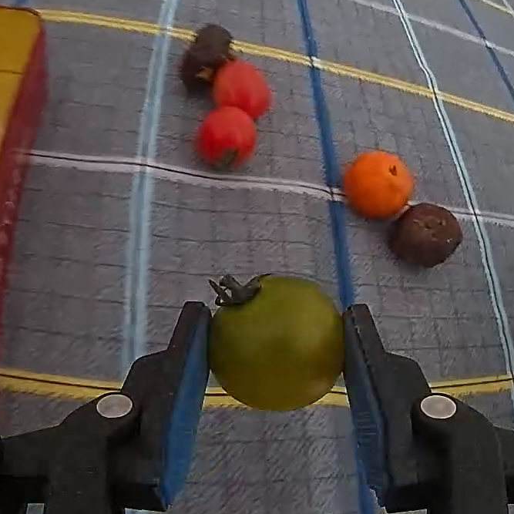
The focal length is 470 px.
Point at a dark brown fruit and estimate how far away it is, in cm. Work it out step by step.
Position in the image: (427, 232)
Opposite edges: (402, 213), (447, 258)
Size in pixels = √((447 − 402)² + (258 − 213)²) = 64 px
Physical size ≈ 3.4 cm
Distance = focal length × physical size ÷ size in pixels = 470 × 3.4 ÷ 64 = 25.0 cm
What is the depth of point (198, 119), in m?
0.262
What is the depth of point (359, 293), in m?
0.230
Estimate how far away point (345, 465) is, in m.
0.178
